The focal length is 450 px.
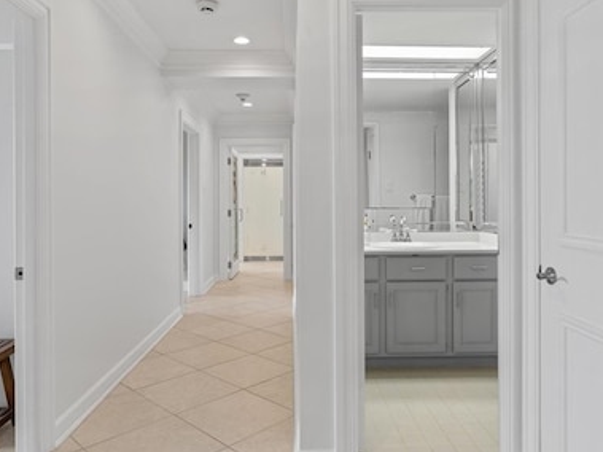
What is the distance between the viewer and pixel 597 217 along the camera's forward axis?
1.48 meters

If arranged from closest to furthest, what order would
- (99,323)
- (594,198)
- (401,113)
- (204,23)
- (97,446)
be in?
1. (594,198)
2. (97,446)
3. (99,323)
4. (204,23)
5. (401,113)

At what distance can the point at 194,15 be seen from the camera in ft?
10.3

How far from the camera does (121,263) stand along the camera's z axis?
10.1 feet

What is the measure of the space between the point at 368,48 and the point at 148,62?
5.81 ft

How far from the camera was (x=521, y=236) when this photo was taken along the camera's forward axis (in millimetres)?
1906

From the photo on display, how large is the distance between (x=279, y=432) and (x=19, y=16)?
2343 mm

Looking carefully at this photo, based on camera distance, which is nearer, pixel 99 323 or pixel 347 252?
pixel 347 252

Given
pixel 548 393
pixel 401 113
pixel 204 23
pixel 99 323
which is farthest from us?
pixel 401 113

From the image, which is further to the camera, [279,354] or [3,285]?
[279,354]

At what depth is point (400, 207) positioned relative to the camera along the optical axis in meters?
4.01

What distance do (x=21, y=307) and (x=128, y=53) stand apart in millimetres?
1942

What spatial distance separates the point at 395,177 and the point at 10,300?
303 cm

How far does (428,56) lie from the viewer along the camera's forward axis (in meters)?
3.56

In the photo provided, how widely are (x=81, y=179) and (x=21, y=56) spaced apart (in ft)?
2.22

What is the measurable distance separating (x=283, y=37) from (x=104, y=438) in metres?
2.97

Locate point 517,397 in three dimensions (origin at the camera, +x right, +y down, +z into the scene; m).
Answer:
(0.91, 0.71, 1.94)

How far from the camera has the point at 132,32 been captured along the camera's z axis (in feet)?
10.5

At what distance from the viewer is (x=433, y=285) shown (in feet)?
10.3

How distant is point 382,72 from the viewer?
3627 millimetres

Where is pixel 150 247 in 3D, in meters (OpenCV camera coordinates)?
(-1.24, 0.17, 3.73)

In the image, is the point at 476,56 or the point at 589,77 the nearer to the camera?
the point at 589,77

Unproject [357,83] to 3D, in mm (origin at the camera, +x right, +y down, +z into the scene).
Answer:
(234, -604, 1894)
